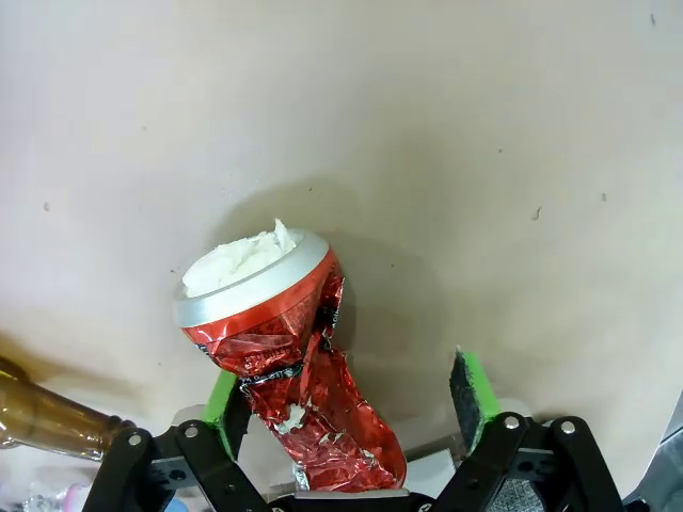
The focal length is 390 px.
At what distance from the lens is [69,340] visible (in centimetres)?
15.8

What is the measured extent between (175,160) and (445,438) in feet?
0.630

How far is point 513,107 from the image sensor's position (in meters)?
0.116

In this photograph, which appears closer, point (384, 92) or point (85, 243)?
point (384, 92)

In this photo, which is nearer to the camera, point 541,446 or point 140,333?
point 541,446

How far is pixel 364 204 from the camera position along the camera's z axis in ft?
0.432

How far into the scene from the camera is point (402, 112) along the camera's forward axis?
0.117 metres

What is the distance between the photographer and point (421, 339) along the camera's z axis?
0.527ft

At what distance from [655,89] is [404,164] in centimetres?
11.6

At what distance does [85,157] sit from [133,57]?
0.137 ft

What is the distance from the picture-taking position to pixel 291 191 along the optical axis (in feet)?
0.422

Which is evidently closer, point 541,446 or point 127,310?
point 541,446

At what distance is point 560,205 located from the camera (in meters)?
0.133

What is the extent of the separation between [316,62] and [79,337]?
163 mm

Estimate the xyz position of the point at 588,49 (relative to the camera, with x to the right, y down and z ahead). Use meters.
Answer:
(0.089, -0.077, 0.104)

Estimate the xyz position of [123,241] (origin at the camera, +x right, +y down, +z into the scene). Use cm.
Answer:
(-8.6, -0.9, 13.4)

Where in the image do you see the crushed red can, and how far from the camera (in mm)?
(289, 363), 105 mm

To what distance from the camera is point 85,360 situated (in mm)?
164
